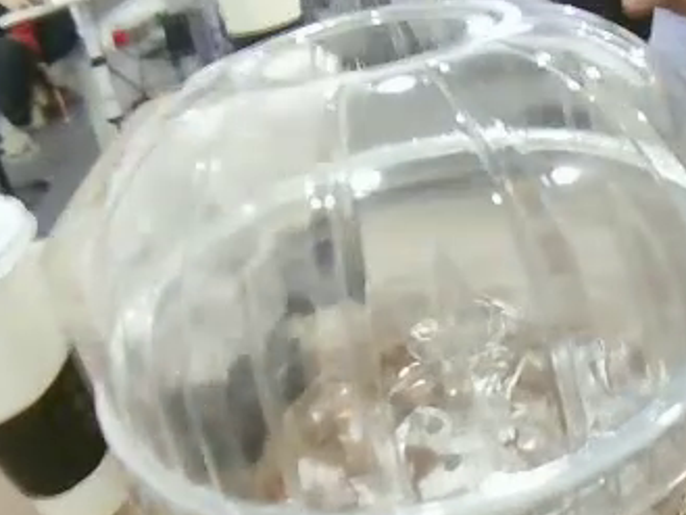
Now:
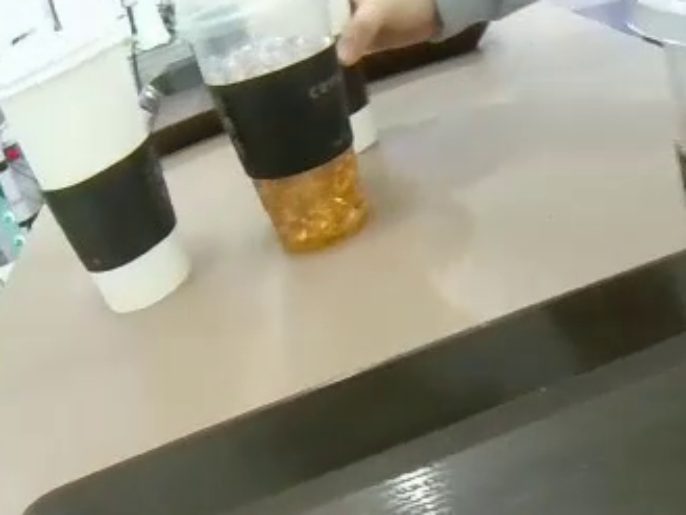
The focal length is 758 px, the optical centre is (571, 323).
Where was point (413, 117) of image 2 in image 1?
hidden
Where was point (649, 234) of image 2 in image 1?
out of view
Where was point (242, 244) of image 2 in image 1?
hidden
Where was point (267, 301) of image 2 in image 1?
out of view
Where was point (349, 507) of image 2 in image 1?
out of view
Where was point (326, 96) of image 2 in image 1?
hidden
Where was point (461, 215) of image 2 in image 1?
out of view
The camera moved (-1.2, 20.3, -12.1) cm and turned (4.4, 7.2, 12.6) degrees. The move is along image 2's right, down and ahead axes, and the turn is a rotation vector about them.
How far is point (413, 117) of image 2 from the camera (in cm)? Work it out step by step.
Match in image 1: hidden, so can't triangulate
Depth by eye ≈ 57.6 cm
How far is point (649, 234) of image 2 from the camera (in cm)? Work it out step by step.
Match in image 1: out of view, so can't triangulate
Depth by eye ≈ 37.4 cm
